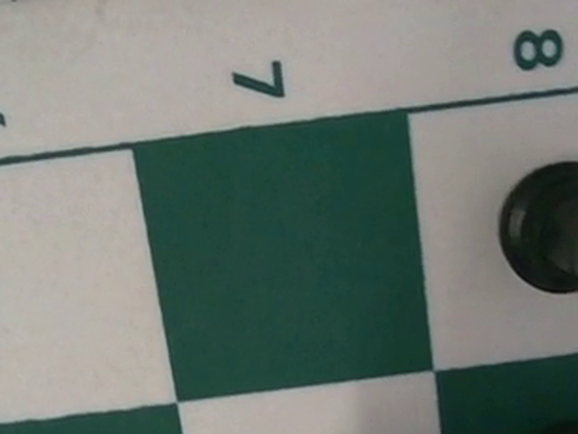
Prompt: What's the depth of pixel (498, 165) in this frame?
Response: Approximately 110 millimetres.

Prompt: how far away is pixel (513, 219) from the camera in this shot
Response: It's roughly 108 millimetres from the lens.

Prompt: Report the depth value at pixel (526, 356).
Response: Depth: 113 millimetres.

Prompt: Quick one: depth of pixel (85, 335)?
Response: It's roughly 113 millimetres from the lens.

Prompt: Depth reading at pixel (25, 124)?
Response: The depth is 109 millimetres.

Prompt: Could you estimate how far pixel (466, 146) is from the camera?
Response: That's 109 millimetres.

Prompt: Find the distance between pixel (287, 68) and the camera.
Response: Looks like 108 millimetres.

